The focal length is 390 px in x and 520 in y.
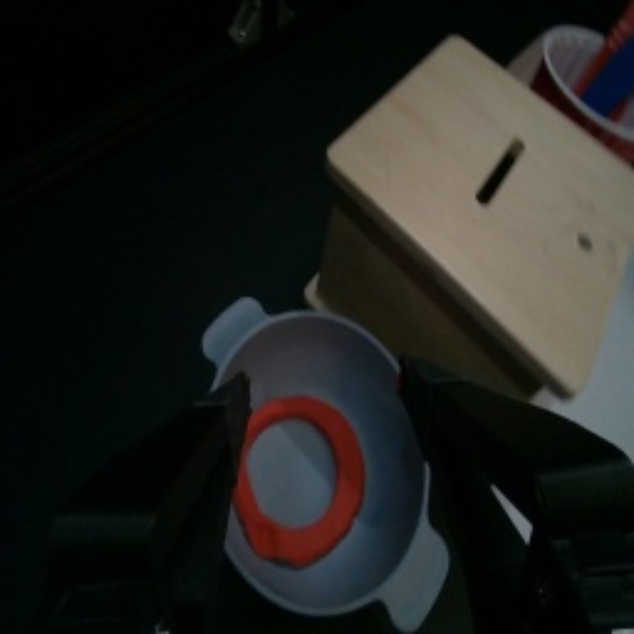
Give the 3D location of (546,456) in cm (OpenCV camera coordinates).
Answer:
(4.6, 2.1, 7.6)

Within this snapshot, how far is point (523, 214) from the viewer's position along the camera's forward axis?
0.724 ft

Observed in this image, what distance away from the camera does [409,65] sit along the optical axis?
0.497m

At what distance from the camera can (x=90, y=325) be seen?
323mm

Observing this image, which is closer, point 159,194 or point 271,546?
point 271,546

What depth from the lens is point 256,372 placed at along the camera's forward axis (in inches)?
11.04

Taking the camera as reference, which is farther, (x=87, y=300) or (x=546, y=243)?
(x=87, y=300)

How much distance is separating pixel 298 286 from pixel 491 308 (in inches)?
7.48

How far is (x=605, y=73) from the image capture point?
29.2 cm

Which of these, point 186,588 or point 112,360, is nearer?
point 186,588

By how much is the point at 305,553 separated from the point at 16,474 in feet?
0.692

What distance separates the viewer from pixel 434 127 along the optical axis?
0.804ft

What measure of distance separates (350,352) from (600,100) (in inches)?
9.57

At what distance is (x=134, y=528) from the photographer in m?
0.070

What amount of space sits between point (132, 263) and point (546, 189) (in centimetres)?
32.9

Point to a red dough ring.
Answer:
(258, 484)

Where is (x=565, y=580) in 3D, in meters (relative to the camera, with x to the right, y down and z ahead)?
(0.043, 0.035, 0.067)

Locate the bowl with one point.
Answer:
(248, 335)

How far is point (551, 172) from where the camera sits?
0.236 meters
